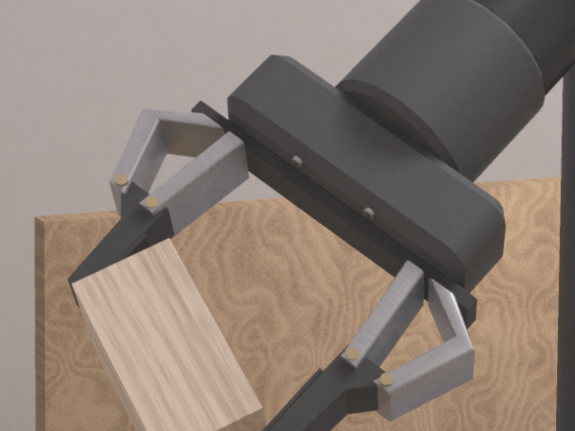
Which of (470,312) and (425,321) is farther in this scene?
(425,321)

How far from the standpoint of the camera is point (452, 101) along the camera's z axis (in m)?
0.677

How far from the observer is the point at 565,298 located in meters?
0.918

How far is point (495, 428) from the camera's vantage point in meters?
1.456

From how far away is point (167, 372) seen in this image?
0.632m

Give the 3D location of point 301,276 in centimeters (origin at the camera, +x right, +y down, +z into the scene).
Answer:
(1.0, 4.4, 135.1)

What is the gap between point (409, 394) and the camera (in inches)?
25.53

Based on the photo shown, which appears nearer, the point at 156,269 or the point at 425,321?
the point at 156,269

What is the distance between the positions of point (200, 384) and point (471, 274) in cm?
10.9

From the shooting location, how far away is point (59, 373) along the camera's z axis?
4.199 feet

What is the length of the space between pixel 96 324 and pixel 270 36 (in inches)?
120.48

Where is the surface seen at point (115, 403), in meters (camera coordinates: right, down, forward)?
(-0.119, 0.131, 1.303)

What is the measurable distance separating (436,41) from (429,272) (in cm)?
8.6

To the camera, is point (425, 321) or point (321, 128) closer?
point (321, 128)

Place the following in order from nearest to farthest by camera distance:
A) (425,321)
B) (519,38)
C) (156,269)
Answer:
1. (156,269)
2. (519,38)
3. (425,321)

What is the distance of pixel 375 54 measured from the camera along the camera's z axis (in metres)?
0.695

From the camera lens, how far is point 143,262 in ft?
2.143

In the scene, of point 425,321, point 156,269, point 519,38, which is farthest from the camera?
point 425,321

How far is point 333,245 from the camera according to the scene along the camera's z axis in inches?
53.48

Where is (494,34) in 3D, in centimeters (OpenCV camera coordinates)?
(7.6, -6.6, 68.8)

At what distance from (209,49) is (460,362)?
3105mm

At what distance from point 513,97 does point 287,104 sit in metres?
0.083

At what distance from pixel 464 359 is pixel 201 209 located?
0.395ft
